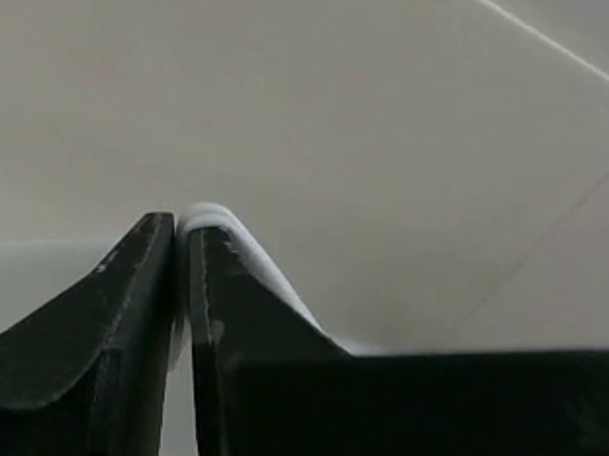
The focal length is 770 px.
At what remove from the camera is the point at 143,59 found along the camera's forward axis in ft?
1.927

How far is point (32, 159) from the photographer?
609 mm

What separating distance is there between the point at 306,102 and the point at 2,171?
27.1 centimetres

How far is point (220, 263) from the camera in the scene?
11.2 cm

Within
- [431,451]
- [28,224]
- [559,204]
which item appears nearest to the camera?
[431,451]

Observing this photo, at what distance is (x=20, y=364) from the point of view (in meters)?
0.075

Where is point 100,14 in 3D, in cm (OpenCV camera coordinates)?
(-15.2, -16.0, 54.7)

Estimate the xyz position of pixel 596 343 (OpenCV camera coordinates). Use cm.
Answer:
(32.4, 12.6, 92.3)

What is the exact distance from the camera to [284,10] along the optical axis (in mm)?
611

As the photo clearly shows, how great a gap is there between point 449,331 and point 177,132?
54.0 cm

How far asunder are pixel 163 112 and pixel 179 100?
1.7 centimetres

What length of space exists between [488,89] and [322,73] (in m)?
0.191

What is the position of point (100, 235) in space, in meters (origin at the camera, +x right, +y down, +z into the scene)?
(-0.189, 0.007, 0.694)

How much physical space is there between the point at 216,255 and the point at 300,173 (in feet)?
2.065

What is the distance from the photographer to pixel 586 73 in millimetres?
811

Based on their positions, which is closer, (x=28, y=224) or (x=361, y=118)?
(x=28, y=224)

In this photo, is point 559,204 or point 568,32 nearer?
point 568,32

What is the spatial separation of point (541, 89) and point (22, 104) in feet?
1.691

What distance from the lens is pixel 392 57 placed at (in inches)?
27.21

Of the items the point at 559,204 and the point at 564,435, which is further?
the point at 559,204

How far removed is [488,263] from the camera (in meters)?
0.973

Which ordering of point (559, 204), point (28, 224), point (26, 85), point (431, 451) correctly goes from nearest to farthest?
point (431, 451) → point (26, 85) → point (28, 224) → point (559, 204)

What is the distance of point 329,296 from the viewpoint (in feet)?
2.943
